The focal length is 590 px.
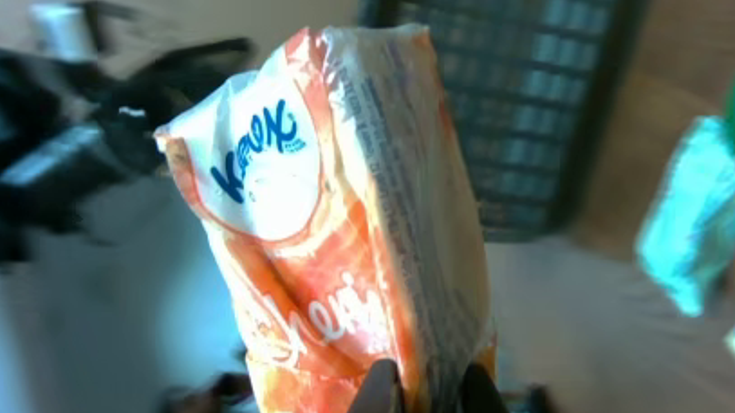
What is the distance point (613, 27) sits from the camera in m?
0.56

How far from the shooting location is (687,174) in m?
0.41

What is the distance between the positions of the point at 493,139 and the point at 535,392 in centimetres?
30.5

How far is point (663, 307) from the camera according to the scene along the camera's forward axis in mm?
457

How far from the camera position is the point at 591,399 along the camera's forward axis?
0.56 meters

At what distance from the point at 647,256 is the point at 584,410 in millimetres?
209

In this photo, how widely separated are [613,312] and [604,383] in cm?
6.7

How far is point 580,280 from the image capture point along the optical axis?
0.61 metres

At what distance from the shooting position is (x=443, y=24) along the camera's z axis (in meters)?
0.53

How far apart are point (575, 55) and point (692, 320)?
0.28m

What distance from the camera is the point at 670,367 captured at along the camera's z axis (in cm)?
43.7

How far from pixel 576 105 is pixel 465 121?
12.1cm

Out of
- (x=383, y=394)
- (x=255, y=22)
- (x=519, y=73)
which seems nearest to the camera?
(x=383, y=394)

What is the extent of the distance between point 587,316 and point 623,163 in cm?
16.3

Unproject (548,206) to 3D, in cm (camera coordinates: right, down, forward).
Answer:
(20.3, 0.0, 63.8)

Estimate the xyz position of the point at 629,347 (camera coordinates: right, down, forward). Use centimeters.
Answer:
(23.4, 12.6, 50.2)

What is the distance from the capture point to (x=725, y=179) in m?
0.37

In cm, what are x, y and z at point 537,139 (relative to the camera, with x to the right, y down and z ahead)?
(17.9, -7.0, 59.6)

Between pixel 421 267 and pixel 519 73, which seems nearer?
pixel 421 267

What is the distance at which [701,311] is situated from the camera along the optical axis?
410 mm

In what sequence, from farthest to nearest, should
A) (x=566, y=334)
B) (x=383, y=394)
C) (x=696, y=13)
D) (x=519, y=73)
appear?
1. (x=566, y=334)
2. (x=519, y=73)
3. (x=696, y=13)
4. (x=383, y=394)

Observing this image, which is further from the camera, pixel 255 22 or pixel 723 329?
pixel 255 22

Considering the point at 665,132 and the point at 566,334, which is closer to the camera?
the point at 665,132
